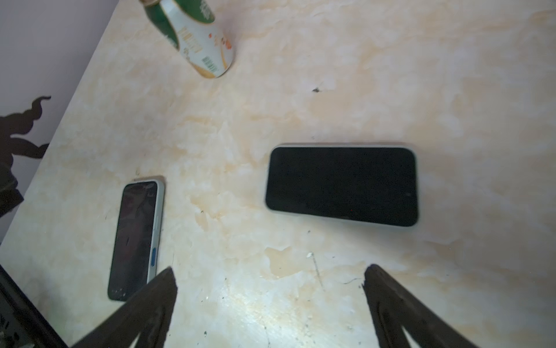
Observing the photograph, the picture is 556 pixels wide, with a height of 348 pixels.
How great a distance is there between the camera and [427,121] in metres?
0.197

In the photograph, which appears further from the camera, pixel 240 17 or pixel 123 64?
pixel 123 64

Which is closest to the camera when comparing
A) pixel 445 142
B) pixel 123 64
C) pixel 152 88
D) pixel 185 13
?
pixel 445 142

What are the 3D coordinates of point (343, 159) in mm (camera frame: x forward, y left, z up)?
(207, -77, 9)

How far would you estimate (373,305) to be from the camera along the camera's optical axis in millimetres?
90

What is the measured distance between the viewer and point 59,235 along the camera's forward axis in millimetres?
340

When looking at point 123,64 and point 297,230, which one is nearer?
point 297,230

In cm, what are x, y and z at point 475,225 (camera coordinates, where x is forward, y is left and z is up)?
(16.6, -17.5, -4.6)

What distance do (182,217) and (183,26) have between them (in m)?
0.219

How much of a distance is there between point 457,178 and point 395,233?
72 millimetres

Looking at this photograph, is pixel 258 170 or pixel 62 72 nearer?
pixel 258 170

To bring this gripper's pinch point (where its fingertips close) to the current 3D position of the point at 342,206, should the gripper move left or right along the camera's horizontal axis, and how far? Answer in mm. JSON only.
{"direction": "right", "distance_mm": 71}

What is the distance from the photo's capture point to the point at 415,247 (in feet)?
0.576

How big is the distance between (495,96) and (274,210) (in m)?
0.237

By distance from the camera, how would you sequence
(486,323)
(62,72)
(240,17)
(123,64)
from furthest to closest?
(62,72), (123,64), (240,17), (486,323)

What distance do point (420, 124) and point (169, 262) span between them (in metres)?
0.332

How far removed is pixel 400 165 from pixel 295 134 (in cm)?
11.5

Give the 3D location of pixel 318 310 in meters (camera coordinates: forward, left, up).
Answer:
(0.189, -0.046, -0.129)

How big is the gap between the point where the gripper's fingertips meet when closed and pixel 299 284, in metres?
0.124

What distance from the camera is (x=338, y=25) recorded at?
10.17 inches

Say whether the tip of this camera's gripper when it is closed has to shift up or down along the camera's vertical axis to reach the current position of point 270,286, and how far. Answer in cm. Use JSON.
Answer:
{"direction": "down", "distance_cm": 6.8}

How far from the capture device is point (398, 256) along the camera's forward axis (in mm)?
178

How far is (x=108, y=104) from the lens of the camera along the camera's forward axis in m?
0.386

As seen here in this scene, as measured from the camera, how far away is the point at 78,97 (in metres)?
0.430

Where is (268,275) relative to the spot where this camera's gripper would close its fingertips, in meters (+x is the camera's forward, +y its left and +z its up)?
(0.116, 0.003, -0.059)

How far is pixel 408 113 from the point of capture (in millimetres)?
205

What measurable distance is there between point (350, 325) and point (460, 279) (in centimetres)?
9.8
